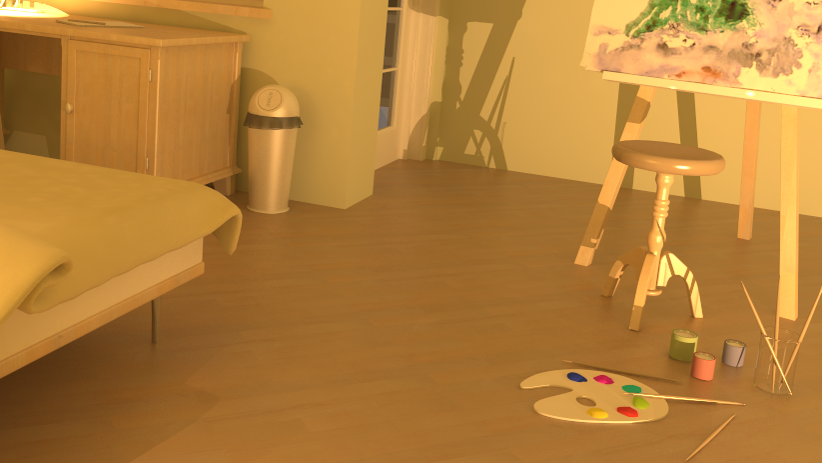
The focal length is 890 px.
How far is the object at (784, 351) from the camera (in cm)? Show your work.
Edge pixels: (782, 329), (776, 395)
Real size ≈ 17.9 cm
Size in the image = √((782 − 776)² + (395 − 329)²) = 66 px
Distance = focal length × real size / size in the image = 890 × 17.9 / 66 = 241.4 cm
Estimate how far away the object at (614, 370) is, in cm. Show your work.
Edge pixels: (562, 361), (679, 382)
Real size ≈ 32.6 cm
Size in the image = √((679 − 562)² + (382 − 361)²) = 119 px
Distance = focal length × real size / size in the image = 890 × 32.6 / 119 = 243.8 cm
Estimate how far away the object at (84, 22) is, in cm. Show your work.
Edge pixels: (64, 22), (105, 24)
Real size ≈ 17.1 cm
Size in the image = √((105 − 64)² + (24 − 22)²) = 41 px
Distance = focal length × real size / size in the image = 890 × 17.1 / 41 = 371.2 cm
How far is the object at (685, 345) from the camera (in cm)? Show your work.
Edge pixels: (684, 329), (684, 361)
Real size ≈ 9.5 cm
Size in the image = 361 − 329 = 32 px
Distance = focal length × real size / size in the image = 890 × 9.5 / 32 = 264.2 cm
